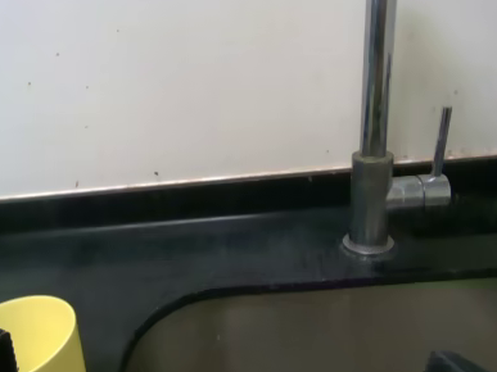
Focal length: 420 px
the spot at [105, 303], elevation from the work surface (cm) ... 0.0
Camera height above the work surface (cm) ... 24.4
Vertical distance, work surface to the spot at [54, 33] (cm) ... 22.3
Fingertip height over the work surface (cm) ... 16.8
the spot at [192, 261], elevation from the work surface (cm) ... 0.0
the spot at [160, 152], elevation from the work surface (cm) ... 8.4
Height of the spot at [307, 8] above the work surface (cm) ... 21.8
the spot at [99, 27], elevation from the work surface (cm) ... 22.4
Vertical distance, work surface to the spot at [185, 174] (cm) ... 5.4
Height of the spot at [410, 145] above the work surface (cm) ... 6.3
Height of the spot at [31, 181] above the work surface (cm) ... 6.5
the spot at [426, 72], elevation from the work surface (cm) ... 14.3
